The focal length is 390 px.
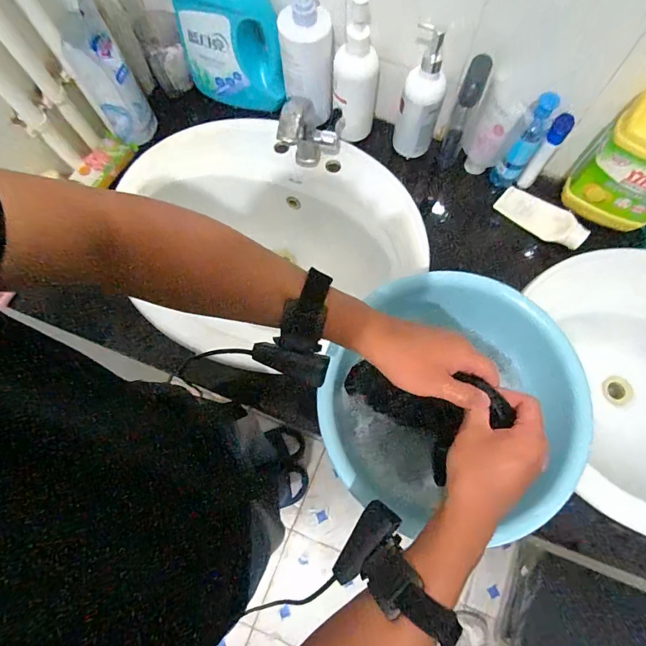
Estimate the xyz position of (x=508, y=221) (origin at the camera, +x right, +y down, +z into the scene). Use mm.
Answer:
(334, -181, 695)

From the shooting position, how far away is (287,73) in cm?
67.0

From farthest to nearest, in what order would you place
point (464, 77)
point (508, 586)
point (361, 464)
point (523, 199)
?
point (508, 586) → point (523, 199) → point (464, 77) → point (361, 464)

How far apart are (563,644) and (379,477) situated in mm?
892

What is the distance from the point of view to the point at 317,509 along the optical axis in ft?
4.17

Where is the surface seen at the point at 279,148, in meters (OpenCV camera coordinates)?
(-0.078, -0.315, 0.730)

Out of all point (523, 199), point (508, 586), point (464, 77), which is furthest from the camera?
point (508, 586)

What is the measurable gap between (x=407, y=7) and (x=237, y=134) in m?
0.34

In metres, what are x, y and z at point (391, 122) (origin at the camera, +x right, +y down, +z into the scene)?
(0.131, -0.373, 0.749)

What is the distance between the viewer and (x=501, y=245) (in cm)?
70.8

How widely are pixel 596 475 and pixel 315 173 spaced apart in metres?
0.67

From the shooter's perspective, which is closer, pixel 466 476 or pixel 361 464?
pixel 466 476

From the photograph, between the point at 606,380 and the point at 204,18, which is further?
the point at 606,380

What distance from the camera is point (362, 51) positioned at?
24.39 inches

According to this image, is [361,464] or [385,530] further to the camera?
[361,464]

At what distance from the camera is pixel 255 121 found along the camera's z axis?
73.9 centimetres

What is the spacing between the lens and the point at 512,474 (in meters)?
0.29

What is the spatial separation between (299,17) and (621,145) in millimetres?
501

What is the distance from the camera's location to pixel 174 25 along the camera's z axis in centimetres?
72.9

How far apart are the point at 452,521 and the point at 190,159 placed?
2.361ft

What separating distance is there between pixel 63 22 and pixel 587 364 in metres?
0.98

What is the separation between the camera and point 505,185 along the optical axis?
69.8cm

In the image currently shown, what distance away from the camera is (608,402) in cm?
70.9
